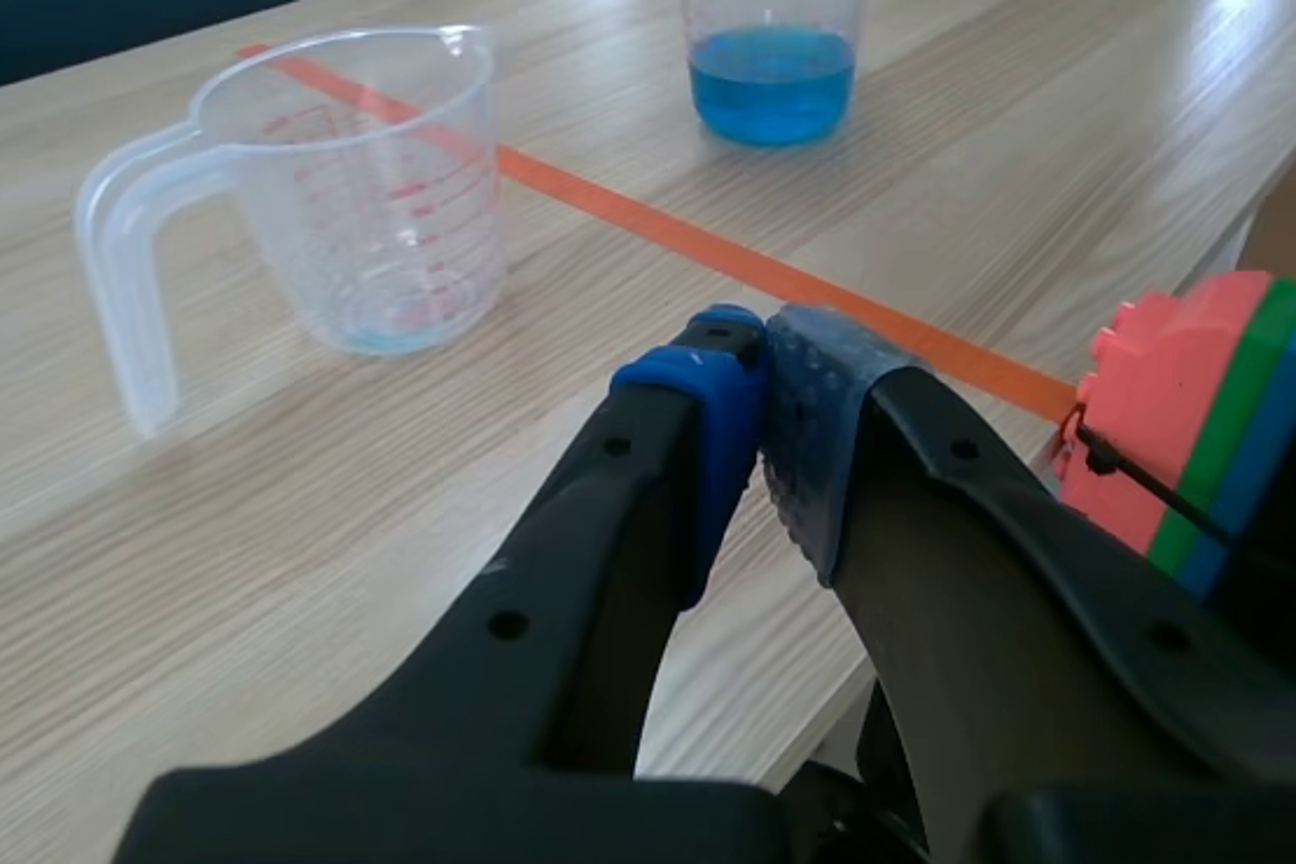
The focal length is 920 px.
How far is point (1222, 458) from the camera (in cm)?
23.9
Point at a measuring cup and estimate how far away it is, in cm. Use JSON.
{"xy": [349, 141], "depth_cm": 25.1}
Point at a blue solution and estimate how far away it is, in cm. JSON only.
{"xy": [774, 87], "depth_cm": 40.5}
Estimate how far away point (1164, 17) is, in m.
0.544
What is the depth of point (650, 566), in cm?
9.1
